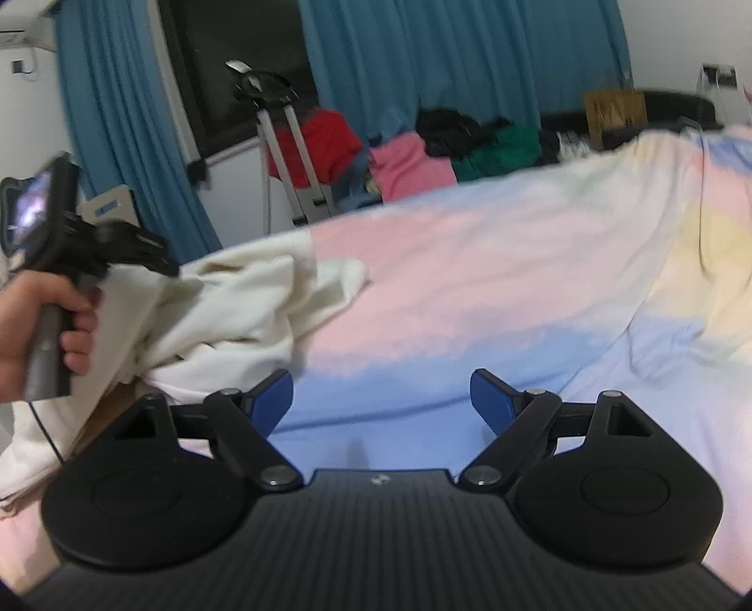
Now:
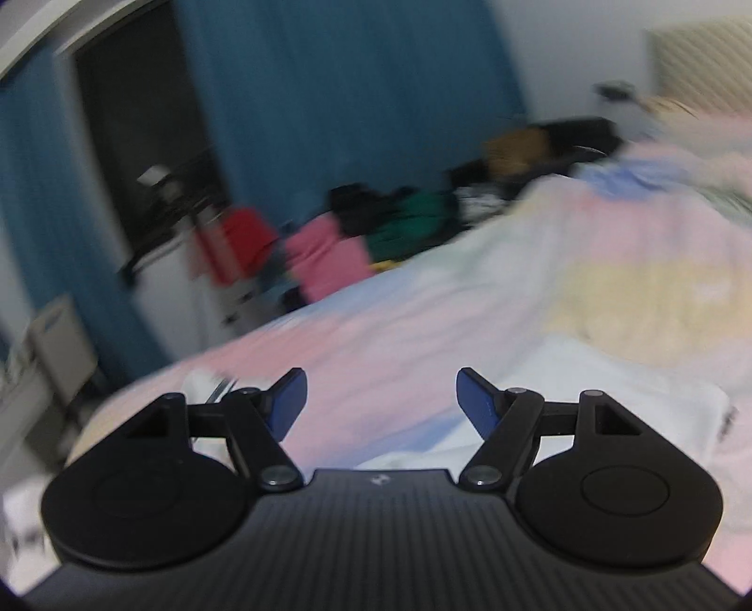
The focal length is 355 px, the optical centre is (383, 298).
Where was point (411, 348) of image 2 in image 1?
[525, 248]
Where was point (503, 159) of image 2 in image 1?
[602, 113]
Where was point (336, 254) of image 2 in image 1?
[422, 172]
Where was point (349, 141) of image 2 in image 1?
[447, 65]
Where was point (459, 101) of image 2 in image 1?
[563, 48]
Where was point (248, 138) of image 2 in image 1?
[341, 48]
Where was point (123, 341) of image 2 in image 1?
[181, 238]
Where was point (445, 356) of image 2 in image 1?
[566, 262]
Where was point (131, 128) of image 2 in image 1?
[215, 29]
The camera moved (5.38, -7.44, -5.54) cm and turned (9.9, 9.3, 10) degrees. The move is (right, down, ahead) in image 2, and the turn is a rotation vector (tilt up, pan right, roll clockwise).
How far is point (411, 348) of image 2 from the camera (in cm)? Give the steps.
In image 1: (525, 248)
Lens distortion: too large to triangulate
Depth by eye ≈ 44.9 cm
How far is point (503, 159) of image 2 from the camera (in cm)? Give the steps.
In image 1: (602, 113)
Lens distortion: too large to triangulate
Depth by eye ≈ 153.3 cm
